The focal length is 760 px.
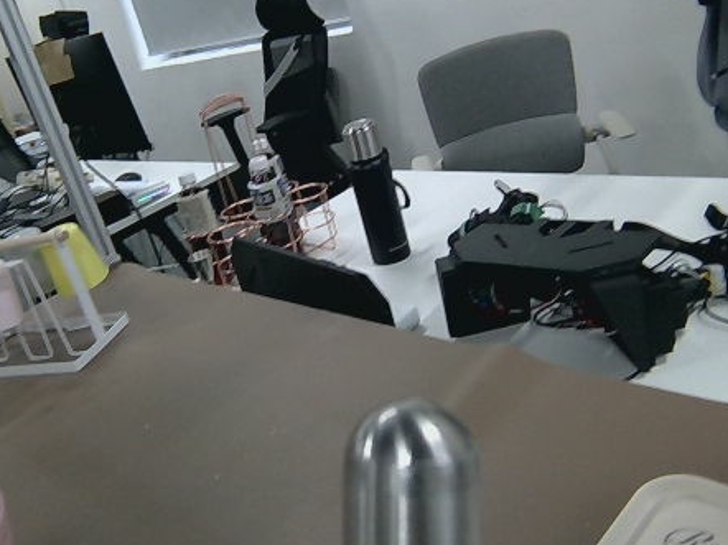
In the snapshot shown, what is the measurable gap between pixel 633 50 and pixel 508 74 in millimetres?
568

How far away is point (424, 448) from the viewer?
11.7cm

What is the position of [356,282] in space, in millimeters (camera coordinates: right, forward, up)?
(-9, 938, -12)

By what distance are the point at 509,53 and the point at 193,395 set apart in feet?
5.316

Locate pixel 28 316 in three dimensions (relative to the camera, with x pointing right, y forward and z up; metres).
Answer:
(-0.516, 1.160, -0.068)

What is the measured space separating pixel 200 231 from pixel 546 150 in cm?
118.9

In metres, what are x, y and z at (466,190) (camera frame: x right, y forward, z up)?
(0.206, 1.526, 0.165)

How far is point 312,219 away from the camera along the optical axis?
1.571m

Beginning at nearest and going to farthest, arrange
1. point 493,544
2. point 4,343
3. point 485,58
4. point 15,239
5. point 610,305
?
point 493,544
point 610,305
point 15,239
point 4,343
point 485,58

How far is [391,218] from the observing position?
1.281 m

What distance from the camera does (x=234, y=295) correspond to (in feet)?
3.600

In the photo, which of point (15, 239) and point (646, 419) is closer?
point (646, 419)

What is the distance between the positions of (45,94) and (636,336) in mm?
958

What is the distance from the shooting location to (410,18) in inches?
117.17

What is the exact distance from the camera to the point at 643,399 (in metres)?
0.663

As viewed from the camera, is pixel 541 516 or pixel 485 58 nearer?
pixel 541 516

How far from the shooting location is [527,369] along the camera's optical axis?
74.3cm

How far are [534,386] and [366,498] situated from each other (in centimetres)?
62.6

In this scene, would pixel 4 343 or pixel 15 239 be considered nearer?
pixel 15 239

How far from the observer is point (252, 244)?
44.45 inches

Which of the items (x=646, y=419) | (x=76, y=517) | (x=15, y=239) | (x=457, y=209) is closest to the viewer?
(x=646, y=419)

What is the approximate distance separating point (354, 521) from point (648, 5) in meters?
2.581

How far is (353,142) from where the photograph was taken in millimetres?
1234
